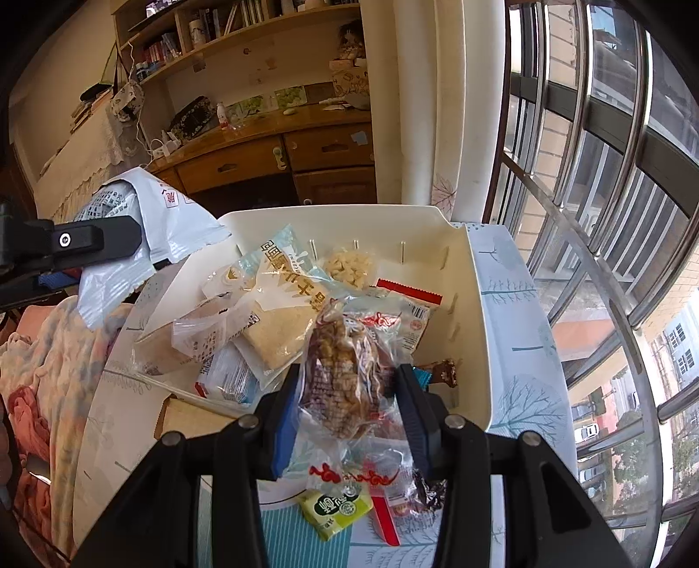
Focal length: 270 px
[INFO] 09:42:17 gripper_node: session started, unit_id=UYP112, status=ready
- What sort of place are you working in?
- You're in a home room, beside a window with metal bars.
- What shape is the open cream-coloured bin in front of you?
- Roughly rectangular, with rounded corners
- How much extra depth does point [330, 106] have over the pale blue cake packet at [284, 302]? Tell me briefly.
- by 62.1 centimeters
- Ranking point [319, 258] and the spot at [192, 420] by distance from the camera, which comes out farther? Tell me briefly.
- point [319, 258]
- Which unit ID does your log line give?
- The log line gives the unit ID as UYP112.
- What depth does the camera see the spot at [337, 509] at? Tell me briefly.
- Estimated at 16.9 centimeters.
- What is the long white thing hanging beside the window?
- A curtain
